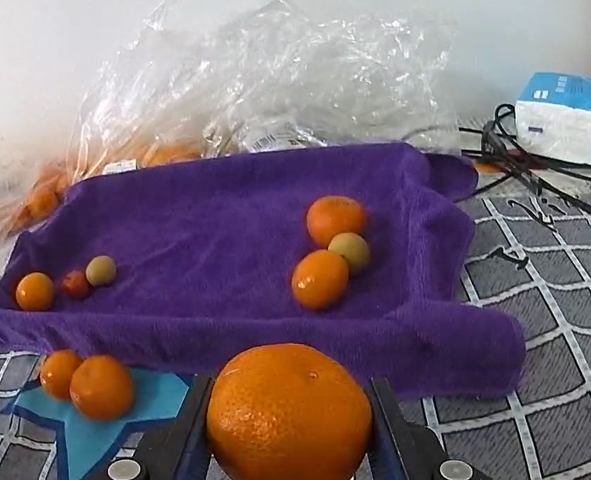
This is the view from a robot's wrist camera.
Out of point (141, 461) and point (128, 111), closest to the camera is point (141, 461).
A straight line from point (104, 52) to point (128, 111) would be 99 mm long.
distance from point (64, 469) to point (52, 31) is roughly 514 mm
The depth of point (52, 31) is 450 mm.
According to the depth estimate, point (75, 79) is 489 mm from the camera.
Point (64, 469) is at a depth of 191 mm.
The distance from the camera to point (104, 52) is 471 mm.
